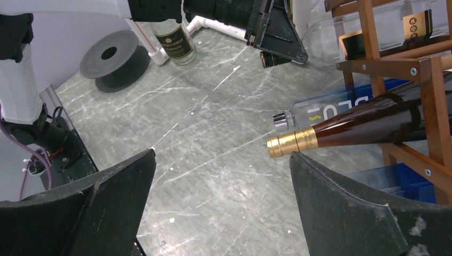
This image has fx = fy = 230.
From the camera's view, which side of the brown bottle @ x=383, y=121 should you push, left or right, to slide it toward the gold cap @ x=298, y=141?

Right

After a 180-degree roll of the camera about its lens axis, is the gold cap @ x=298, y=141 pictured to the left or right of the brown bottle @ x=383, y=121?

Right

